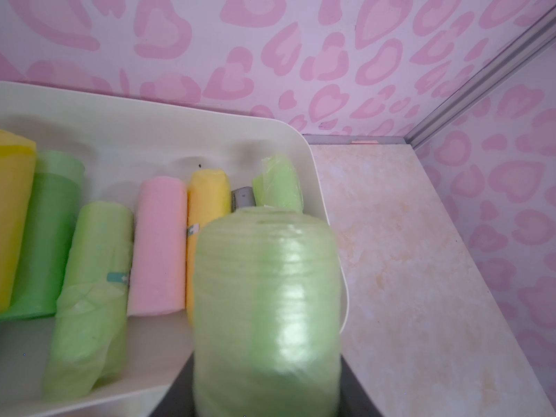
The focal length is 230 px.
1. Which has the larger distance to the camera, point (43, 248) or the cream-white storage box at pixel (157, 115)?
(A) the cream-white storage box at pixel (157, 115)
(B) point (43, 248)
(A)
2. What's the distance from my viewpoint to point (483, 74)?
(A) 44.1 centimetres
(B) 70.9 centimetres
(A)
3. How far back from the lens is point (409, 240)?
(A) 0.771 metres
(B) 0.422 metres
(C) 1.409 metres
(B)
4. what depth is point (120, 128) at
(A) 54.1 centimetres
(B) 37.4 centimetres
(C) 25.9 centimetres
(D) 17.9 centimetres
(C)
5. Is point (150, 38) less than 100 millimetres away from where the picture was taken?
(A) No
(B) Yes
(A)
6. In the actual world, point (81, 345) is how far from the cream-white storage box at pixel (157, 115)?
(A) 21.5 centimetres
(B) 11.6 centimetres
(A)
